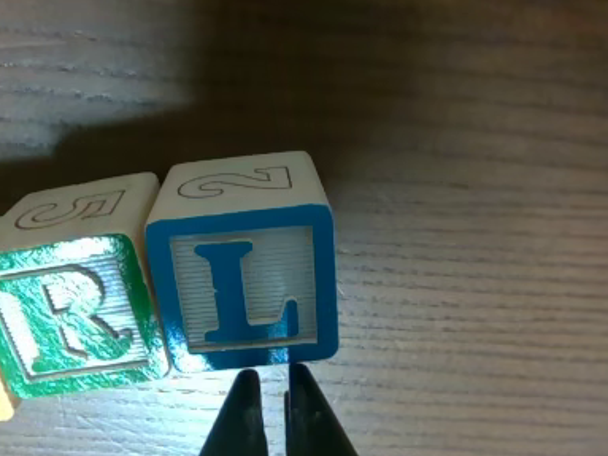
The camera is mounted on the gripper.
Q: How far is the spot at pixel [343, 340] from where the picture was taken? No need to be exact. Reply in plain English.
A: The z-distance from the camera to the spot at pixel [343, 340] is 127 mm.
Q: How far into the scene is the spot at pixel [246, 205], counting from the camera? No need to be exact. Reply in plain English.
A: Measured from the camera, the spot at pixel [246, 205] is 81 mm away.
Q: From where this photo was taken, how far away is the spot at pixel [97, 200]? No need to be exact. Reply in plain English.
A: Relative to the camera, the spot at pixel [97, 200] sits at a depth of 93 mm.
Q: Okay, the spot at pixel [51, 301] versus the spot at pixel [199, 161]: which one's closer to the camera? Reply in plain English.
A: Comparing how far the spot at pixel [51, 301] and the spot at pixel [199, 161] are from the camera, the nearer is the spot at pixel [51, 301].
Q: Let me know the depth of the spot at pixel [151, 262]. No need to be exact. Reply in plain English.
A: Along the camera's viewing axis, the spot at pixel [151, 262] is 80 mm out.
